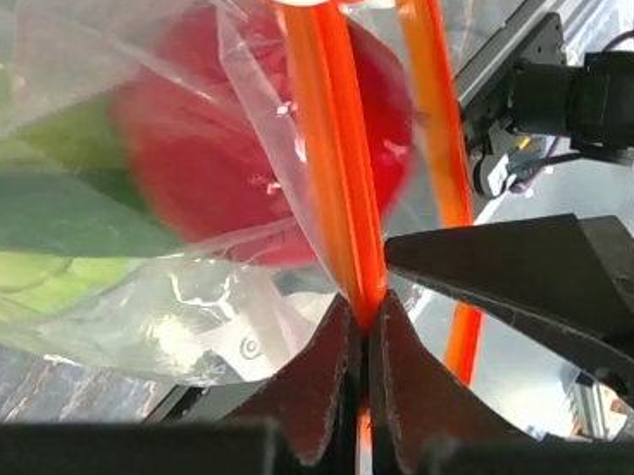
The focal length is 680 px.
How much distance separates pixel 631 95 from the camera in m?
0.485

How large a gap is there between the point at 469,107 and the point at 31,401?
0.387 m

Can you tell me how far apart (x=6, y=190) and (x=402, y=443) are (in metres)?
0.239

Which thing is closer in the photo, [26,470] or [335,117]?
[26,470]

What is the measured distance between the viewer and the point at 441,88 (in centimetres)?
20.2

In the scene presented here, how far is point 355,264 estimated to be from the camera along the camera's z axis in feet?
0.426

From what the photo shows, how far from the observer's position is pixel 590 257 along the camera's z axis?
192 mm

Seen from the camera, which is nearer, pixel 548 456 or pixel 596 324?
pixel 548 456

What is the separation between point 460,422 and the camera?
0.260ft

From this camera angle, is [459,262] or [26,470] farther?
[459,262]

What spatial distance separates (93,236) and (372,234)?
0.545 ft

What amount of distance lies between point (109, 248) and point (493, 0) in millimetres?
422

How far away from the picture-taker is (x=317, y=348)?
10.8 cm

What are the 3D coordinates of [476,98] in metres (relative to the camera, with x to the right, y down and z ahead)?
(0.134, -0.117, 0.556)

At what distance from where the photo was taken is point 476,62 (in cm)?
55.6

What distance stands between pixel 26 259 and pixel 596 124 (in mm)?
422

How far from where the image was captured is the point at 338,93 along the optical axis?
12.1 centimetres

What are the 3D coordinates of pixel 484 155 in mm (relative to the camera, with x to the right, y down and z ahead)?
(148, -72, 583)

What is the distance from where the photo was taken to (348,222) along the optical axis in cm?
12.8

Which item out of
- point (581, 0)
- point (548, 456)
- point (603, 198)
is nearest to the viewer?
point (548, 456)

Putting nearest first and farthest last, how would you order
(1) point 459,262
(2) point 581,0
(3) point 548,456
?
(3) point 548,456 < (1) point 459,262 < (2) point 581,0

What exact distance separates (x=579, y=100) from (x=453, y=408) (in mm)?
507

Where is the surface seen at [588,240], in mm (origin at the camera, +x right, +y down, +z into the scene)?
(82, 1, 199)
